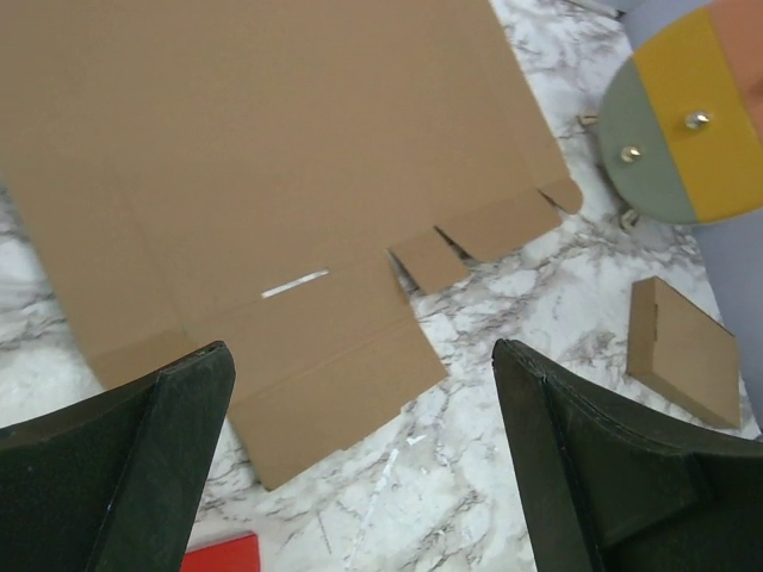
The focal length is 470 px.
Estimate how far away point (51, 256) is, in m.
0.28
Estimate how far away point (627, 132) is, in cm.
57.9
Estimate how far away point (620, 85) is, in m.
0.57
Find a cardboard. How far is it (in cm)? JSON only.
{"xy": [205, 155], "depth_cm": 34.8}
